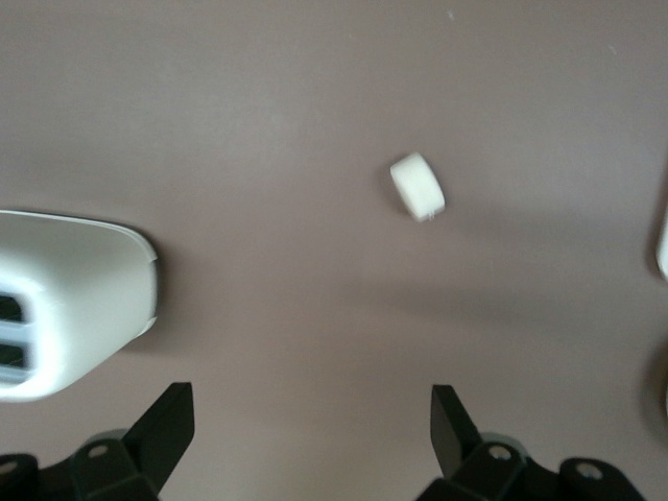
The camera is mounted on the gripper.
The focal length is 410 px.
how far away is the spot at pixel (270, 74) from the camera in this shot About 16.5 in from the camera.
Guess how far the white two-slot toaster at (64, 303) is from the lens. Estimated at 12.5 in.
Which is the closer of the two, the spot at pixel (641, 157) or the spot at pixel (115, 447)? Closer: the spot at pixel (115, 447)
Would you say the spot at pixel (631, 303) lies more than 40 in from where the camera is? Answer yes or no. no
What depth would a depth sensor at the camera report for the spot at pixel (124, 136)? 17.3 in or so.
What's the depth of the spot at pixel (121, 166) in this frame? It's roughly 17.6 in from the lens.
